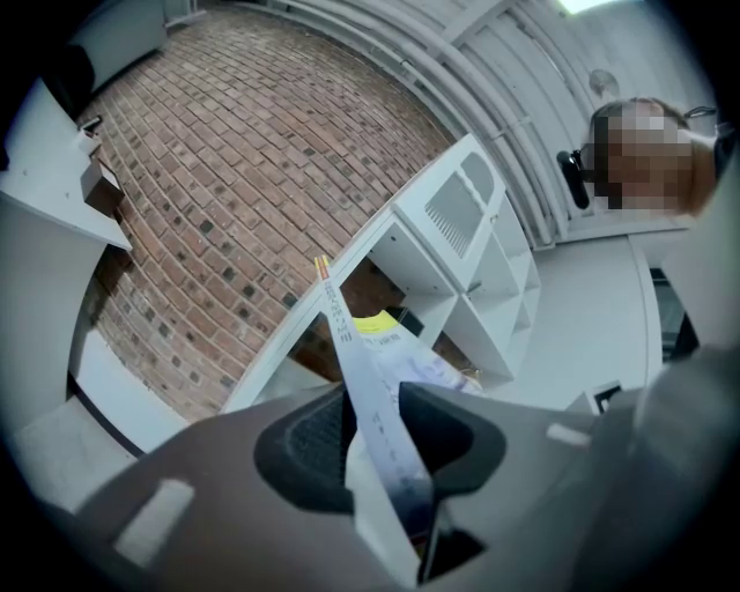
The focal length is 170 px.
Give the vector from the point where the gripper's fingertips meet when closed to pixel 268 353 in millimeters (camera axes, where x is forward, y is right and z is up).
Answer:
(142, -180, -40)

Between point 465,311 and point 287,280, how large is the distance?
58.3 centimetres

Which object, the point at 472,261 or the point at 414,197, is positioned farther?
the point at 472,261

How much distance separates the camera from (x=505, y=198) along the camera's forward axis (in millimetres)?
651

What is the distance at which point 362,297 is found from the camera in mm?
649

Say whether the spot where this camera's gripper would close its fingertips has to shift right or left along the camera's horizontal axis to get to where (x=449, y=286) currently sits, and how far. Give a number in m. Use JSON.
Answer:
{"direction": "right", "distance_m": 0.188}

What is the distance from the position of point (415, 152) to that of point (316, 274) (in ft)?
2.830

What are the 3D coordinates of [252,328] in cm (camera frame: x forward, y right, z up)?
(49.0, -39.2, -10.6)

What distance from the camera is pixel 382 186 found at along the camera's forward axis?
69.3 centimetres

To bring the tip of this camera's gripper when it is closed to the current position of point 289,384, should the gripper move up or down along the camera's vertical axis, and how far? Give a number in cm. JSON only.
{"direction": "down", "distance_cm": 21.2}

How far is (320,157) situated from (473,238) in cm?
64.6

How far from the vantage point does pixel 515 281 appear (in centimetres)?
65.0

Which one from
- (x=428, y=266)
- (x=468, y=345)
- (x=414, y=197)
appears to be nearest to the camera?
(x=414, y=197)

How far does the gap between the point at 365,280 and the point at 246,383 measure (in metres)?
0.503

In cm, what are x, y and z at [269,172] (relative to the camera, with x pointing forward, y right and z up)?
(49.4, -37.5, 44.5)

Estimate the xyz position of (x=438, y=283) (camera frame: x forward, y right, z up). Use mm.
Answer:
(453, 174, 34)

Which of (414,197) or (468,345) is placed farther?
(468,345)

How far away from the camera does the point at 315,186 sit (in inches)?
22.42

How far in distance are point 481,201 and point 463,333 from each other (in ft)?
1.632

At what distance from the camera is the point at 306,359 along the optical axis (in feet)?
1.834

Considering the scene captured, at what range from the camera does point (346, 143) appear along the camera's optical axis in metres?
0.614

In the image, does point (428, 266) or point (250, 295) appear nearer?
point (428, 266)

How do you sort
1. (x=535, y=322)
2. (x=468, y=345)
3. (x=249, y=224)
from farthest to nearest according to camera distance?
(x=535, y=322)
(x=468, y=345)
(x=249, y=224)

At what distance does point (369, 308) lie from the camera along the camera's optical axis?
2.172ft

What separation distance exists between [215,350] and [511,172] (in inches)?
79.70

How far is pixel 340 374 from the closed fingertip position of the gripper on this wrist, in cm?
56.9

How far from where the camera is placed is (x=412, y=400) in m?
0.094
